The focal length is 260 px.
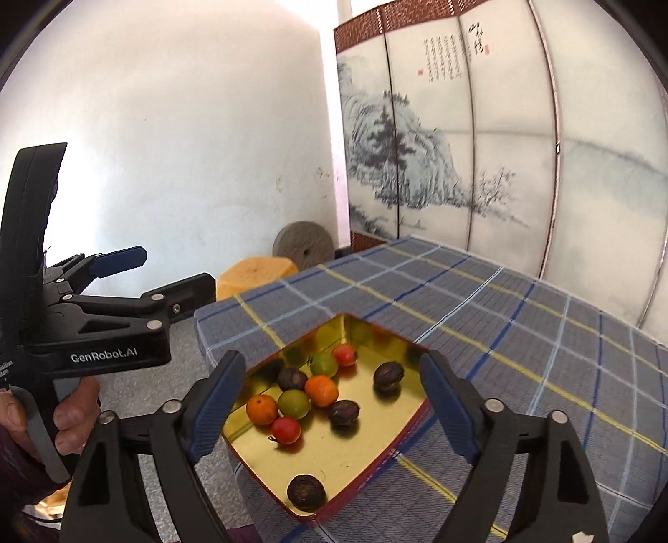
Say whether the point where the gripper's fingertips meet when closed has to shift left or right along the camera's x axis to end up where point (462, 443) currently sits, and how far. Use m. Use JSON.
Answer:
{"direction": "right", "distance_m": 0.044}

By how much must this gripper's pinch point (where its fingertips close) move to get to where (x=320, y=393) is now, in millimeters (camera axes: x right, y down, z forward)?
(-15, 87, 146)

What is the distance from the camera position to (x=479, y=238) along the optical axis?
108.6cm

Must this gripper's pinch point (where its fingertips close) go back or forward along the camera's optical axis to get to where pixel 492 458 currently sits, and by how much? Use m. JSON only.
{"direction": "back", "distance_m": 0.079}

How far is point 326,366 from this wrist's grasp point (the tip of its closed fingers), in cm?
20.2

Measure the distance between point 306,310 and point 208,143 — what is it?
54.43 inches

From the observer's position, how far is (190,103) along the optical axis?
1.071 m

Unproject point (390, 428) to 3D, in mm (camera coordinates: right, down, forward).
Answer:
(66, 165, 258)

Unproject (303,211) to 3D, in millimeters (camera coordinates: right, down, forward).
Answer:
(-218, -552, 1869)

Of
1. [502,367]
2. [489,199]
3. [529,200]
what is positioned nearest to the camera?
[502,367]

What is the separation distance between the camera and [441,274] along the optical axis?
0.571 m

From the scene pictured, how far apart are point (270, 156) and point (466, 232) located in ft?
4.269

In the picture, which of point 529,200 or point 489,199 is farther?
point 489,199

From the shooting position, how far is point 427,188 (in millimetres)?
1286

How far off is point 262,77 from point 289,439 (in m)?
1.850

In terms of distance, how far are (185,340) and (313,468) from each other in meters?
1.335

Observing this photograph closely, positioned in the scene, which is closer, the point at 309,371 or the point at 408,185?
the point at 309,371

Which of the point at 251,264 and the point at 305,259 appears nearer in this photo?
the point at 251,264

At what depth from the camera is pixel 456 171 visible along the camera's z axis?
43.61 inches

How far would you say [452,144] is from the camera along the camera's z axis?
3.469ft

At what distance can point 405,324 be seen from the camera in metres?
0.423

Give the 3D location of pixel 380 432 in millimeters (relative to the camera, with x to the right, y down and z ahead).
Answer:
(54, 168, 255)

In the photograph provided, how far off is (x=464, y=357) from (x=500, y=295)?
23.5cm

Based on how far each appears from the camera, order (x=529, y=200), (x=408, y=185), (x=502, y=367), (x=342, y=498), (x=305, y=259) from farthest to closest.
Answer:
1. (x=305, y=259)
2. (x=408, y=185)
3. (x=529, y=200)
4. (x=502, y=367)
5. (x=342, y=498)

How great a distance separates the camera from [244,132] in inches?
53.26

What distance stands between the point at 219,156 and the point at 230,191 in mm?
244

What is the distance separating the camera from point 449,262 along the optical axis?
63.4 centimetres
